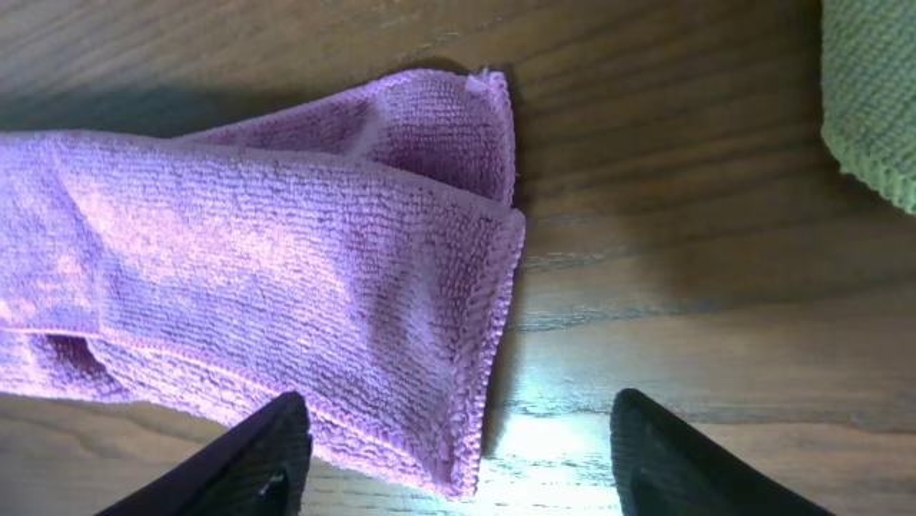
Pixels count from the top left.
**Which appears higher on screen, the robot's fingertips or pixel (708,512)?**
In the picture, the robot's fingertips appear higher than pixel (708,512).

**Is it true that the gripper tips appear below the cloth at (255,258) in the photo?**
Yes.

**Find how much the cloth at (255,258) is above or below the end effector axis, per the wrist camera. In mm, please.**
You need 17mm up.

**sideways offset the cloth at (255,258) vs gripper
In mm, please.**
Something like 55mm to the left.

